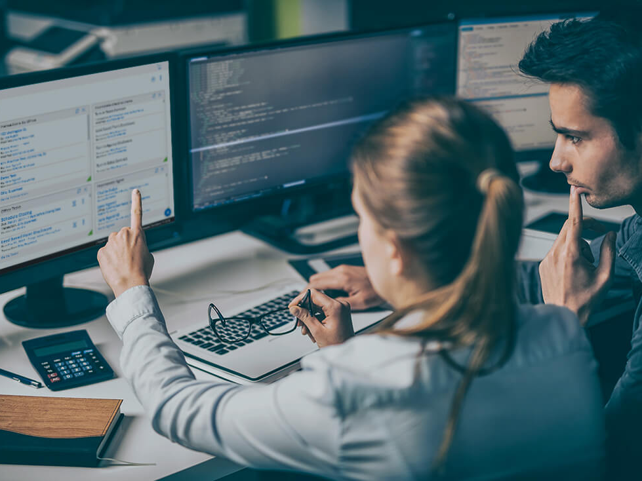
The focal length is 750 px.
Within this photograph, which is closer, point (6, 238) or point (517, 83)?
point (6, 238)

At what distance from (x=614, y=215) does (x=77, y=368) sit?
136 centimetres

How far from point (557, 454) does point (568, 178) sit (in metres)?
0.69

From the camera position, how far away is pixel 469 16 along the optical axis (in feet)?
6.06

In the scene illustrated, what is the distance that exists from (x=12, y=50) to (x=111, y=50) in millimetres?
484

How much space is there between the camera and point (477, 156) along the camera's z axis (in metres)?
0.77

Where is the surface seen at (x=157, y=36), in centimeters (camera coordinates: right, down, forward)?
(-56, -70, 257)

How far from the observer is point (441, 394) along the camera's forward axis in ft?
2.51

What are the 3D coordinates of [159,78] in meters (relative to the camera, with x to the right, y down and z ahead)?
(-0.29, -0.30, 1.36)

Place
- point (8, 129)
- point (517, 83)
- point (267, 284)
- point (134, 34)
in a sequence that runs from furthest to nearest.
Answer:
point (134, 34) → point (517, 83) → point (267, 284) → point (8, 129)

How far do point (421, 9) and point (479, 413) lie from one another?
2.13m

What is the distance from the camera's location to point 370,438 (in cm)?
77

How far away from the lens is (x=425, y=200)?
0.76 meters

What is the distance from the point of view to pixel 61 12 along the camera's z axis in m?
2.74

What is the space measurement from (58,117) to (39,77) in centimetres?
7

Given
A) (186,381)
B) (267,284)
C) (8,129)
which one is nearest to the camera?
(186,381)

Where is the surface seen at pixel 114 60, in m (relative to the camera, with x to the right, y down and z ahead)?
(-0.36, -0.31, 1.29)

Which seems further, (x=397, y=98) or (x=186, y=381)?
(x=397, y=98)

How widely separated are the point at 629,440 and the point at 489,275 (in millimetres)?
501

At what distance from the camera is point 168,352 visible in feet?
3.25

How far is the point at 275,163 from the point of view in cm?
164

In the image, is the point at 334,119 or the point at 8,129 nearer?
the point at 8,129

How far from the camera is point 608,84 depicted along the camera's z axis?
4.15 ft
